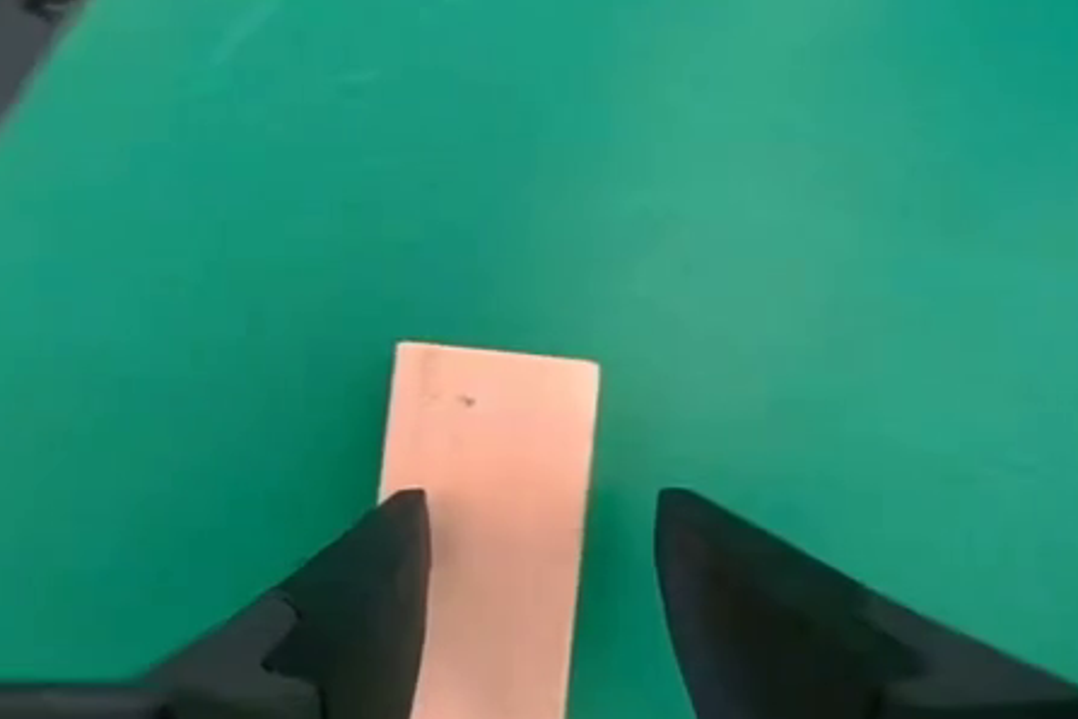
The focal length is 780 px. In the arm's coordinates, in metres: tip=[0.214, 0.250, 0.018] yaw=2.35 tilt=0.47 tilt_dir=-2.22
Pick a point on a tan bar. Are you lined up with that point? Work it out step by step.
Tan bar: pixel (495, 551)
Where the gripper would land: (535, 522)
Error right in the image ~ -0.006 m
Error up in the image ~ -0.003 m
Image right, in the arm's axes = (cos(yaw), sin(yaw)) = (cos(2.35), sin(2.35)) = (-0.703, 0.711)
Image up, in the arm's axes = (-sin(yaw), cos(yaw)) = (-0.711, -0.703)
Move = error right * image right + error up * image up = -0.006 * (-0.703, 0.711) + (-0.003) * (-0.711, -0.703) = (0.006, -0.002) m
Goal = tip + move = (0.214, 0.250) + (0.006, -0.002) = (0.220, 0.248) m
Distance to move = sqrt(0.006**2 + (-0.002)**2) = 0.006 m
Lined up (within 0.02 m)? 0.006 < 0.02, so yes
